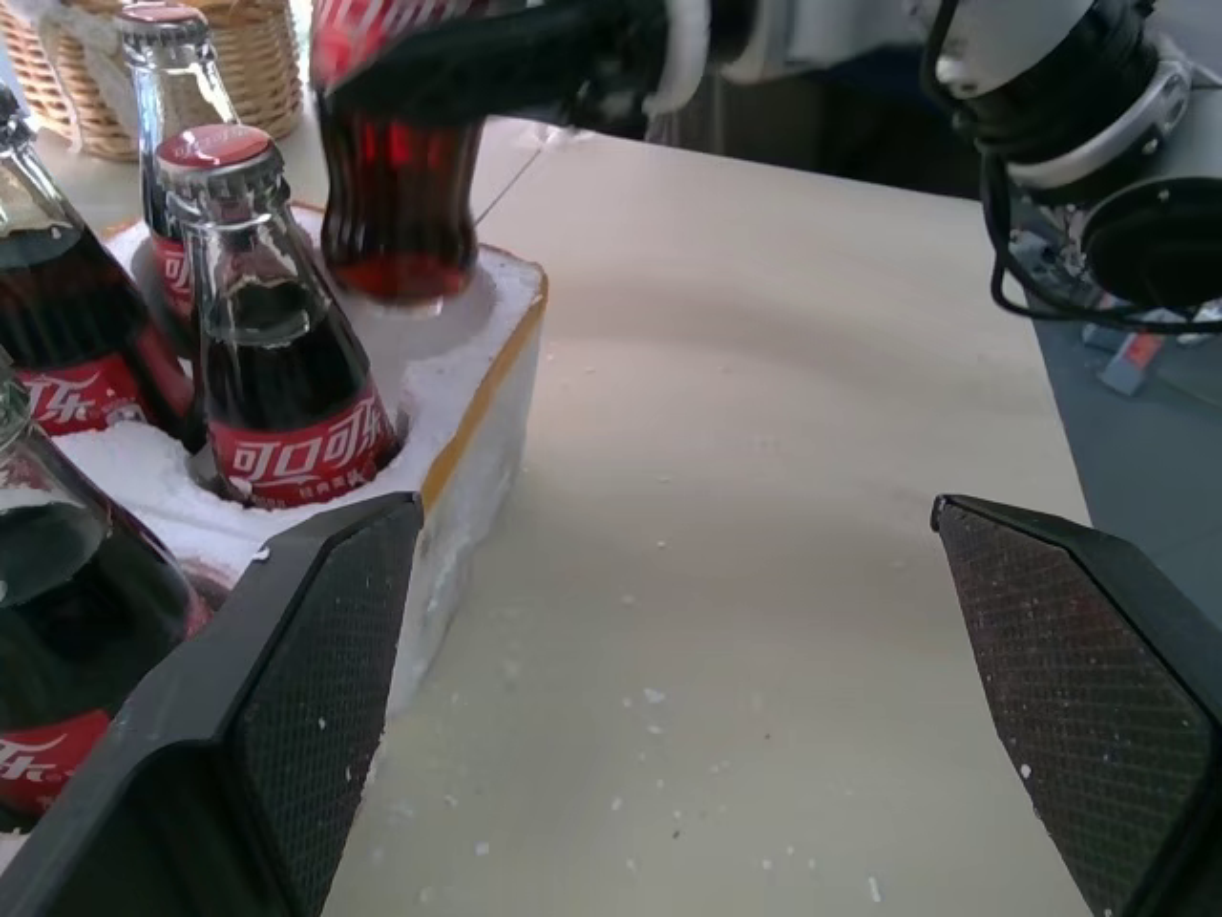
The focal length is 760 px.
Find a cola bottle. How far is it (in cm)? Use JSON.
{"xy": [375, 201], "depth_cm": 22.4}
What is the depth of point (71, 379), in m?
0.216
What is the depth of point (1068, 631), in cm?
7.3
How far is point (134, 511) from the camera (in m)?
0.201
